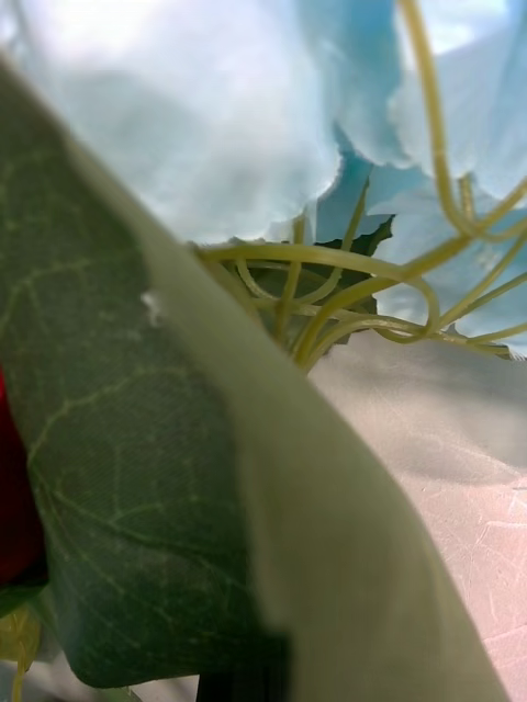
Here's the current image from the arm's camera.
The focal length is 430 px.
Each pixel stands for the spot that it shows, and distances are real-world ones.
(1) dist pixel 493,426 to pixel 342,363? Tell me briefly.
Solution: approx 1.7 inches
(2) Camera distance of pixel 477,473? Tell me briefly.
Solution: Approximately 4.4 inches.
(3) Find the distance between pixel 383,376 and pixel 500,645. Tell me briefly.
Solution: Around 3.2 inches.
(4) What's the depth of pixel 383,376 in this frame? Tell me briefly.
Solution: 4.5 inches.
